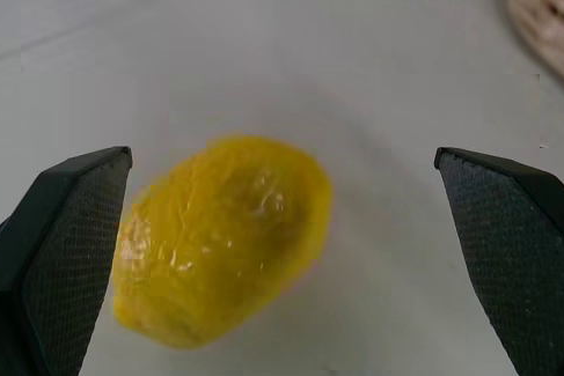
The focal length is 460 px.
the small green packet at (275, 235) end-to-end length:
Small green packet not visible
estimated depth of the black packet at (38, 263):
Not visible
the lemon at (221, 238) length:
75 millimetres
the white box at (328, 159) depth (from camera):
Not in view
